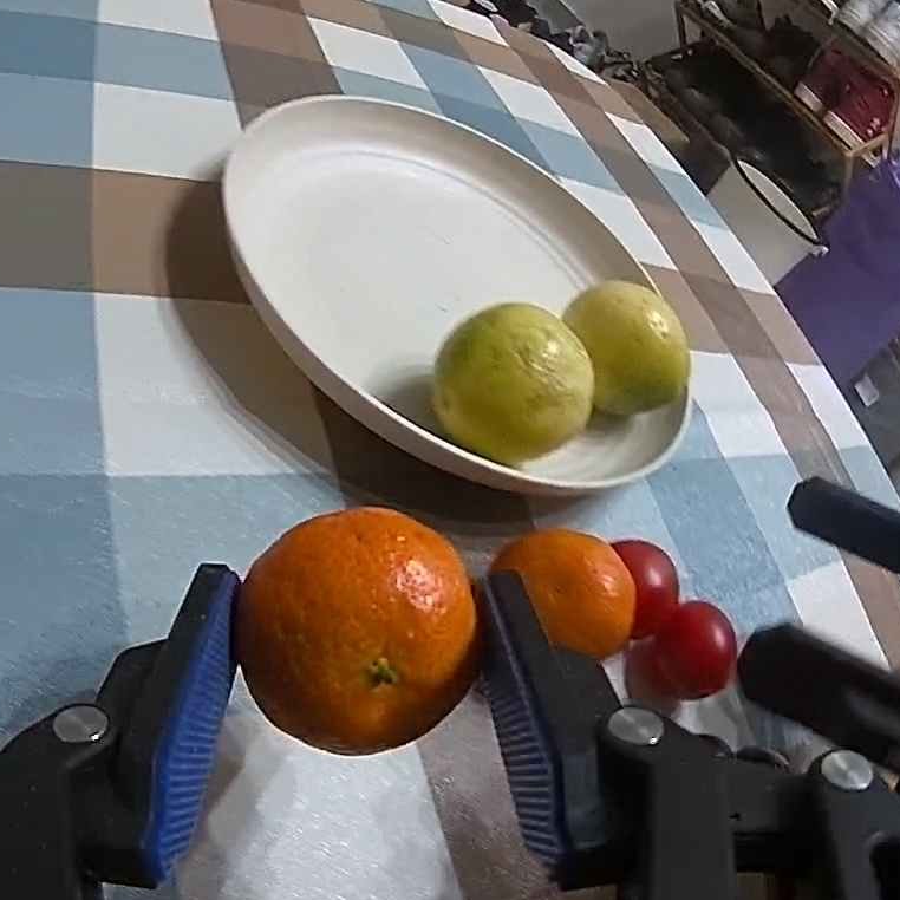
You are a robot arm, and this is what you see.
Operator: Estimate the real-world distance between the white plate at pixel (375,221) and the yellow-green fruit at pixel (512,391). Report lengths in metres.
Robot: 0.116 m.
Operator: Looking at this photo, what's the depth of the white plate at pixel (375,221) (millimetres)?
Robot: 283 mm.
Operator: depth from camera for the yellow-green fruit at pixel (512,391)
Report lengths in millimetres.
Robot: 196 mm.
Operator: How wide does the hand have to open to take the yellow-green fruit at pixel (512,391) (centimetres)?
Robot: 4.8 cm.
